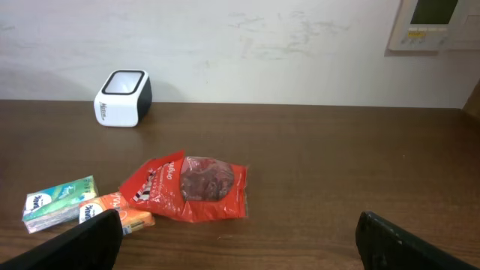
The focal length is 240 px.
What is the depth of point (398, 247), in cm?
7.1
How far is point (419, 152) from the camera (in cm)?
44.4
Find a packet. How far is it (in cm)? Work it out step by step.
Position in the image: (136, 218)
Edges: (81, 203), (155, 222)
Size in pixels = √((155 - 81)² + (222 - 203)²) = 76 px
Physical size ≈ 8.9 cm
Distance from the camera = focal length · physical size / size in pixels = 240 · 8.9 / 76 = 28.1 cm
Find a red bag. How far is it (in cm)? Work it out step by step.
Position in the image: (187, 188)
Edges: (133, 174), (245, 201)
Size in pixels = √((245 - 133)² + (201 - 174)²) = 115 px
Physical size ≈ 14.1 cm
Distance from the camera = focal length · physical size / size in pixels = 240 · 14.1 / 115 = 29.4 cm
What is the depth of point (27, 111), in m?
0.577
